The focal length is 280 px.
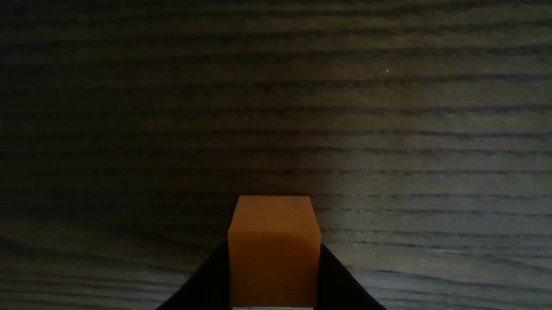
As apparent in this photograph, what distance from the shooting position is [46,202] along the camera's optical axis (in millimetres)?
102

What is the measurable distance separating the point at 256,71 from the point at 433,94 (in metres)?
0.060

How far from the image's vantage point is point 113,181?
0.100 meters

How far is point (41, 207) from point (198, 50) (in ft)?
0.269

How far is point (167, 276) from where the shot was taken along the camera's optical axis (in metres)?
0.109

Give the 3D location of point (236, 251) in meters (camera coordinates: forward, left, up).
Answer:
(0.079, 0.009, -0.027)

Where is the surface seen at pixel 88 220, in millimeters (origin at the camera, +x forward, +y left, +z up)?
(103, 67, -24)

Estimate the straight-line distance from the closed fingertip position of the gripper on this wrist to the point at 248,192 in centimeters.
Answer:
2.4

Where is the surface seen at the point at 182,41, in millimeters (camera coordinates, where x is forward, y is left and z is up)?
(89, 28, 36)

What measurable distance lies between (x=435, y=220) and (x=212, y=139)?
0.088 meters

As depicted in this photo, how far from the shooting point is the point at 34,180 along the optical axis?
10.0 centimetres

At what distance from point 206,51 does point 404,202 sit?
8.8 centimetres

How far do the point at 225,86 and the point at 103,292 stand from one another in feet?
0.314

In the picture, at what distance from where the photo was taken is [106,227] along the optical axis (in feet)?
0.341

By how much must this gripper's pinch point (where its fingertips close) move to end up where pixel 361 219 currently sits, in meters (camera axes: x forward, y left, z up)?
(0.008, -0.034, 0.012)

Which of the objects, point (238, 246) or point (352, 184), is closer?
point (238, 246)

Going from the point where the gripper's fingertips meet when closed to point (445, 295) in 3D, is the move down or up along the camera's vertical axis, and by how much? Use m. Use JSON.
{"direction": "down", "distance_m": 0.021}

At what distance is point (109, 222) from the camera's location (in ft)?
0.339

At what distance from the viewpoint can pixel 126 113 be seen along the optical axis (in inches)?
3.71

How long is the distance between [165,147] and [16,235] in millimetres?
68

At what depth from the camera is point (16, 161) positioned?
9.8 centimetres

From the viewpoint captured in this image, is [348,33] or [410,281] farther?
[410,281]

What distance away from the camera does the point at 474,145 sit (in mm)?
98

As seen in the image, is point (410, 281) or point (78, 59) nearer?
point (78, 59)

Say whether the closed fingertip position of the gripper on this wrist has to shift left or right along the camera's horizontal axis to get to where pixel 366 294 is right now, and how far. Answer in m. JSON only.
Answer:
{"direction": "right", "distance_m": 0.022}
